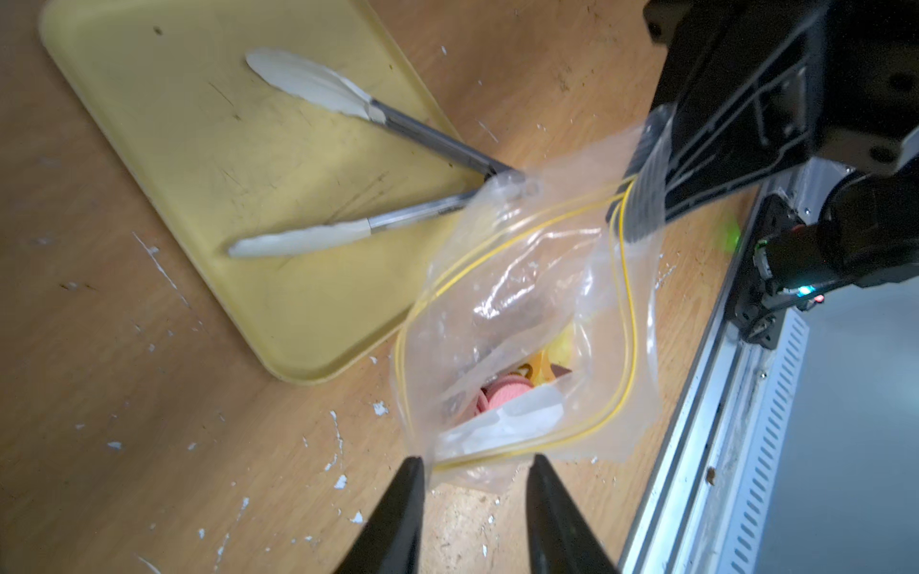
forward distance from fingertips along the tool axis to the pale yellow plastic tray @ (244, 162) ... 19.4 centimetres
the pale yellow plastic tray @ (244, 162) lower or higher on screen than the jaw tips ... higher
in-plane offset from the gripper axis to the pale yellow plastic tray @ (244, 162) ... left: 16.9 centimetres, then up: 5.9 centimetres
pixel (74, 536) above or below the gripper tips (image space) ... below
